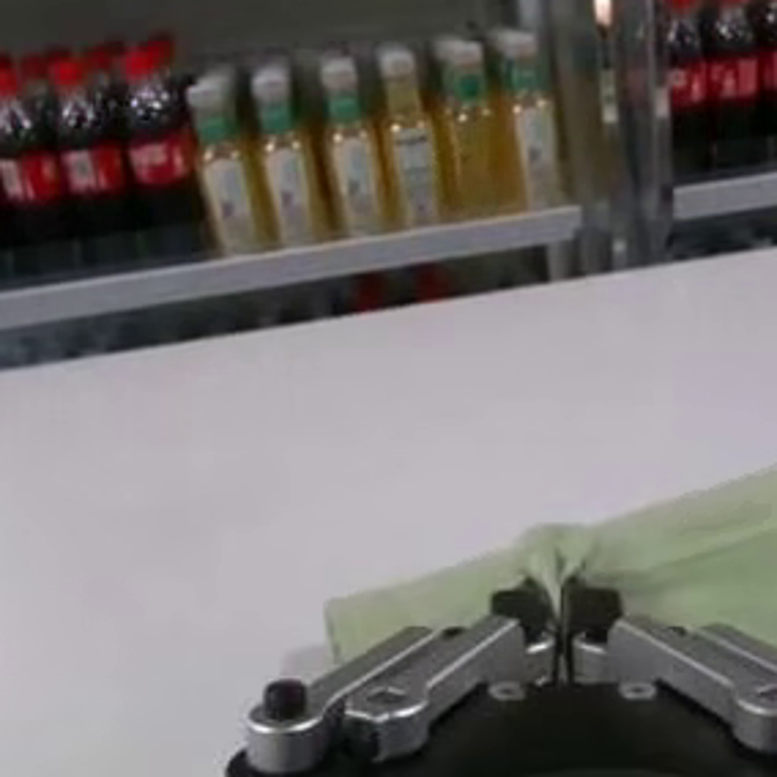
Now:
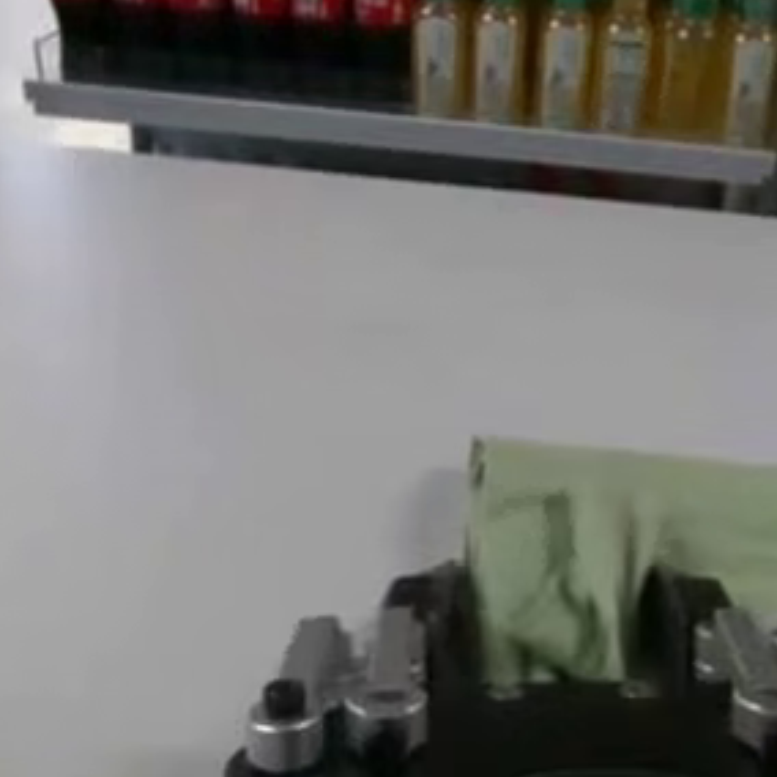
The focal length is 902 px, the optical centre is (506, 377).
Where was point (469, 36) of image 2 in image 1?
[257, 170]
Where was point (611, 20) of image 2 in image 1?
[391, 121]
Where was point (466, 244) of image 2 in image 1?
[294, 384]
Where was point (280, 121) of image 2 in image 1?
[86, 298]
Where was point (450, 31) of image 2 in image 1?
[236, 169]
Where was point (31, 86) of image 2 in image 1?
out of view
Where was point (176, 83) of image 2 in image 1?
out of view
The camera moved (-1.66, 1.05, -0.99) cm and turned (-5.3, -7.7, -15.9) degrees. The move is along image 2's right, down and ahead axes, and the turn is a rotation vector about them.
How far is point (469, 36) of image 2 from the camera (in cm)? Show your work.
Same point in image 1: (257, 170)
Lens distortion: small
Without the rotation = (257, 170) rotated by (5.3, 7.7, 15.9) degrees = (454, 42)
Shift in x = 454 - 469 = -15 px
Pixels from centre = 454 - 506 = -52 px
Depth = (focal length * move right - pixels from centre * move ahead) / shift = (902 * (-1.66) - (-52) * (-0.99)) / (-15) = (-1497.32 - 51.48) / (-15) = -1548.8 / (-15) = 103.3 cm
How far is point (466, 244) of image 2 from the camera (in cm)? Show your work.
Same point in image 1: (294, 384)
Lens distortion: small
Without the rotation = (294, 384) rotated by (5.3, 7.7, 15.9) degrees = (434, 261)
Shift in x = 434 - 466 = -32 px
Pixels from centre = 434 - 506 = -72 px
Depth = (focal length * move right - pixels from centre * move ahead) / shift = (902 * (-1.66) - (-72) * (-0.99)) / (-32) = (-1497.32 - 71.28) / (-32) = -1568.6 / (-32) = 49.0 cm
